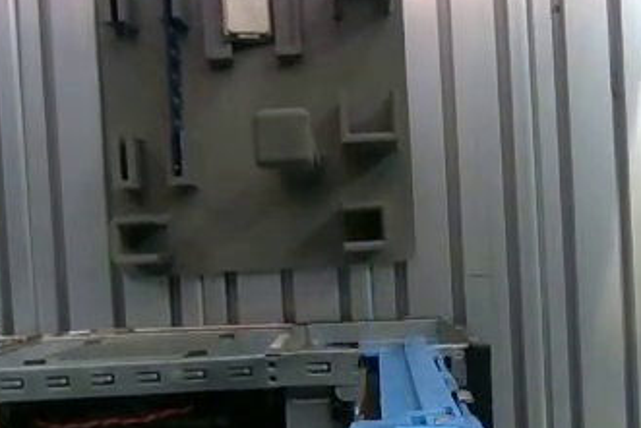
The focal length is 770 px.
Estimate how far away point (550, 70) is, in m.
0.541
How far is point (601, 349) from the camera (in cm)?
54.6
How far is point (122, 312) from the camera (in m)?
0.543
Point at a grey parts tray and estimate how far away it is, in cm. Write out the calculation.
Pixel: (254, 93)
Edges: (105, 121), (405, 103)
Apparent size = √((405 − 105)² + (121 − 103)²) = 301 px
True size ≈ 20.9 cm
Depth = focal length × true size ÷ apparent size = 770 × 20.9 ÷ 301 = 53.5 cm
